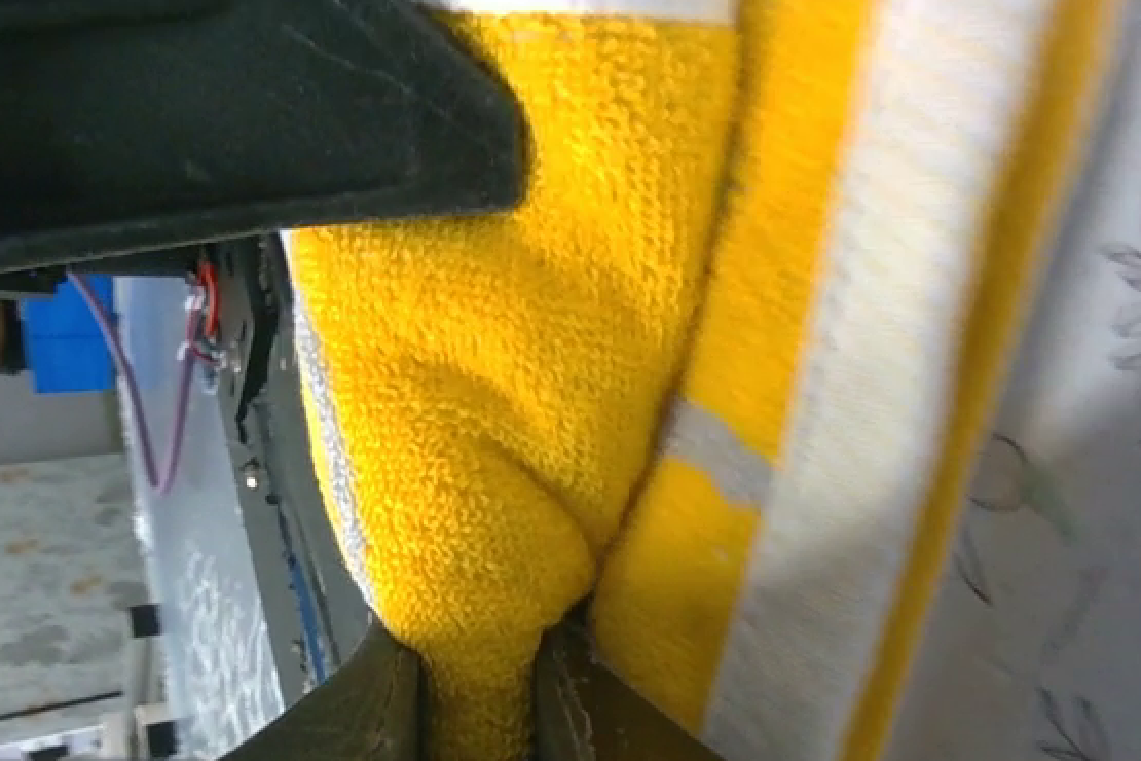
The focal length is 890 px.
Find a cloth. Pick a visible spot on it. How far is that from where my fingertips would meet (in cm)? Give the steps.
Where the fingertips would meet: pixel (484, 602), depth: about 14.9 cm
Cloth: pixel (652, 375), depth: about 11.0 cm
Forward = object depth - fingertip depth = 11.0 - 14.9 = -3.9 cm
Right of the fingertips: about 2.1 cm
Down from the fingertips: about -3.2 cm
Total distance = sqrt(forward^2 + right^2 + down^2) = sqrt((-3.9)^2 + 2.1^2 + (-3.2)^2) = 5.5 cm
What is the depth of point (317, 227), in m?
0.109
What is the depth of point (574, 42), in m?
0.093
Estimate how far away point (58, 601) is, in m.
2.124
